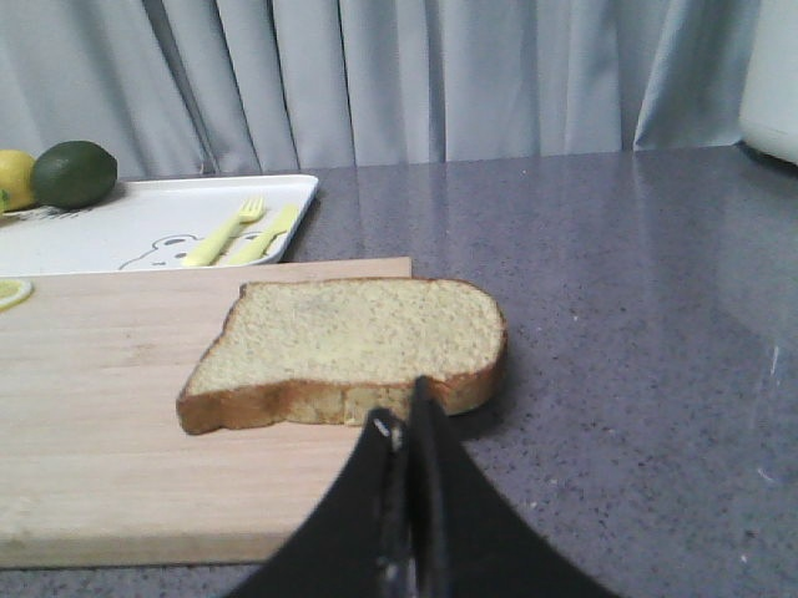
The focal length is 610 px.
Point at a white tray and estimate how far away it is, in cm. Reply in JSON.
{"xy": [151, 223], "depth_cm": 58.5}
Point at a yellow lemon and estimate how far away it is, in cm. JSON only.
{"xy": [18, 177], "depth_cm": 62.3}
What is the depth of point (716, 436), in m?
0.263
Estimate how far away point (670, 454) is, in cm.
25.4
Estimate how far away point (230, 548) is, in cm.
21.5
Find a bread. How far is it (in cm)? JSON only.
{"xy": [322, 351], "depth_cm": 28.0}
